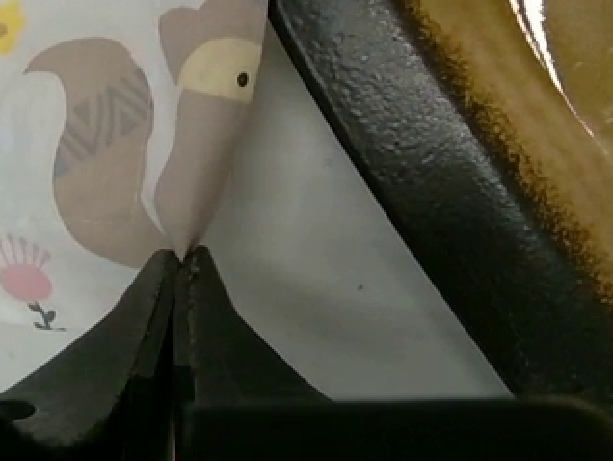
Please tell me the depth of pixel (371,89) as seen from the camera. about 5.6 inches
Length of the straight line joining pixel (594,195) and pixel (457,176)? about 0.9 inches
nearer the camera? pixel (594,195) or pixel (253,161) pixel (594,195)
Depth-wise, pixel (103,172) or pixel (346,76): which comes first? pixel (346,76)
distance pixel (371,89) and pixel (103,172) about 2.6 inches
